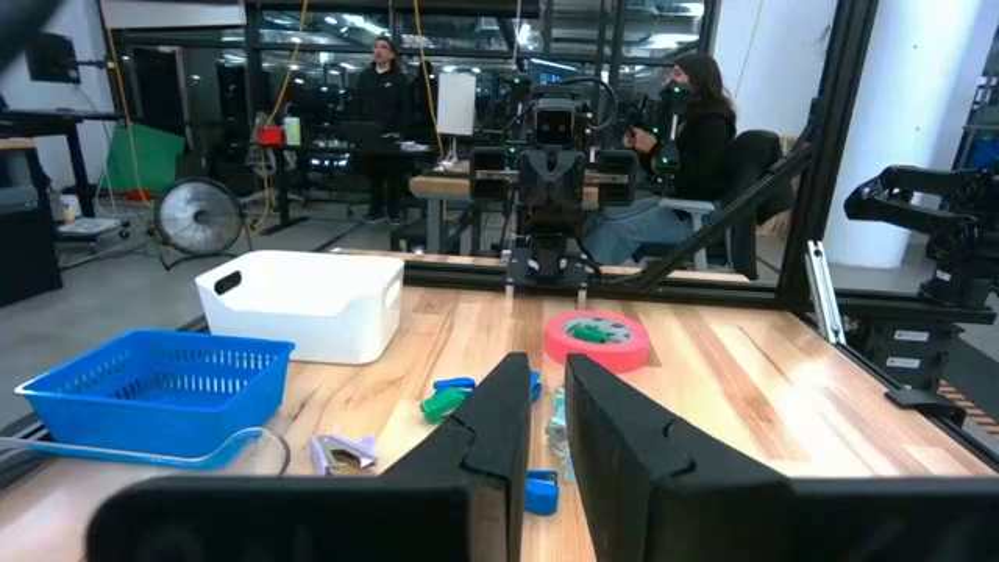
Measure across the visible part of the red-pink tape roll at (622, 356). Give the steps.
True size ≈ 11.6 cm
Opposite edges: (544, 329), (649, 350)
Size in the image = √((649 - 544)² + (350 - 329)²) = 107 px
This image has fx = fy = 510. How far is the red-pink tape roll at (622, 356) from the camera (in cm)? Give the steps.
Distance = focal length × true size / size in the image = 510 × 11.6 / 107 = 55.3 cm
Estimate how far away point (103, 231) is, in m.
3.629
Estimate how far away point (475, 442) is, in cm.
6.6
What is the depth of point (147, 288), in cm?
307.7
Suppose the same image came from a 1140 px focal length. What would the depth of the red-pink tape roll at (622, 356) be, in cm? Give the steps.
Distance = focal length × true size / size in the image = 1140 × 11.6 / 107 = 123.6 cm
